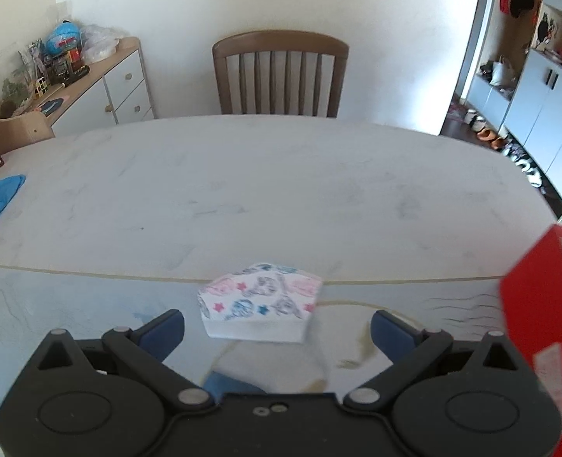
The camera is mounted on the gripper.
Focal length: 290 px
Find the distance between the point at 93,245 and the camera.
Answer: 9.9 inches
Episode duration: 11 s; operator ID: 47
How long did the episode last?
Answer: 11 s
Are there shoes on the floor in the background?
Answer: Yes, there are shoes on the floor at the right.
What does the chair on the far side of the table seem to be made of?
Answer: It seems to be made of wood.
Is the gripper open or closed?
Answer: It is open.
